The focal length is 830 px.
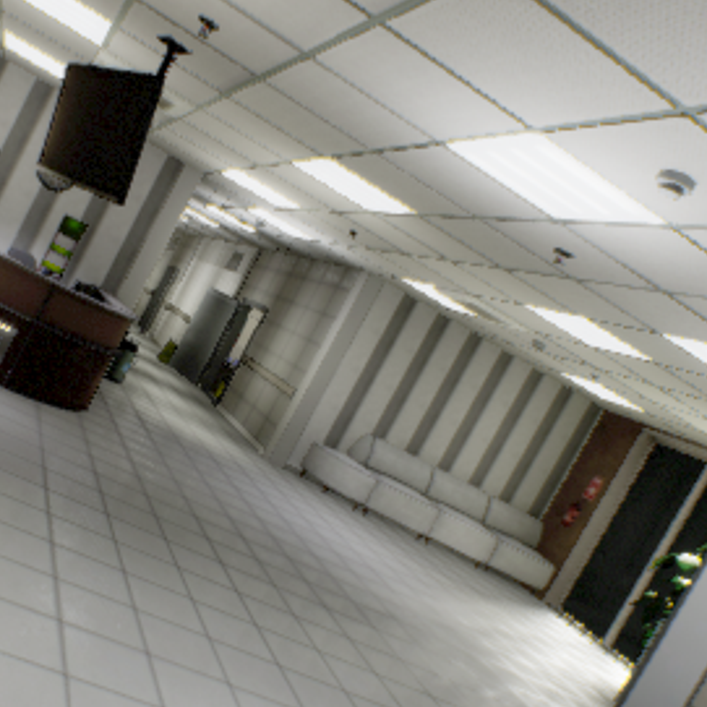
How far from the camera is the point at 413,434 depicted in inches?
543

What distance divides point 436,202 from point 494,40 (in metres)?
3.12

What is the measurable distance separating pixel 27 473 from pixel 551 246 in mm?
4213

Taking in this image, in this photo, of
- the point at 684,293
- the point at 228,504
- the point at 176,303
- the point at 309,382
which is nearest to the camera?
the point at 684,293

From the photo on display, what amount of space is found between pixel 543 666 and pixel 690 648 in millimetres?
5141

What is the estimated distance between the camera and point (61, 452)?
6.90 metres

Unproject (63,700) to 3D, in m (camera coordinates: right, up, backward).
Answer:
(-1.22, -1.46, -3.30)

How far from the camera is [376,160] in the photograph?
21.3 feet

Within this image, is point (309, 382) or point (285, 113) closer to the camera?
point (285, 113)

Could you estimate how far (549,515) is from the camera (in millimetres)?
14942

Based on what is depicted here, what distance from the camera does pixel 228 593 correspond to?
5.79m

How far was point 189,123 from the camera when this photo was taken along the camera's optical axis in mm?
8655

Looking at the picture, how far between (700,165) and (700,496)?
10.1 meters

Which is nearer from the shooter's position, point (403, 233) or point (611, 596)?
point (403, 233)

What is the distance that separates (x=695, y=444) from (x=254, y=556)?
8.47 metres

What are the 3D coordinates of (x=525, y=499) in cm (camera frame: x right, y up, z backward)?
(280, -252, -1484)

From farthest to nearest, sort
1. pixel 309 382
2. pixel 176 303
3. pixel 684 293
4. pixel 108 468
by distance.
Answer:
pixel 176 303 > pixel 309 382 > pixel 108 468 > pixel 684 293

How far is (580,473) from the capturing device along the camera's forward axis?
14.8m

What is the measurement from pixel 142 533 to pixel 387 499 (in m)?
7.12

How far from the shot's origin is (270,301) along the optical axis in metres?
16.3

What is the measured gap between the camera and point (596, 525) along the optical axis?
14.1 metres

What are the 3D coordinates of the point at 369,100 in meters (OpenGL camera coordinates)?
(0.05, 1.53, -5.22)

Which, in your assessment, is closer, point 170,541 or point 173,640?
point 173,640
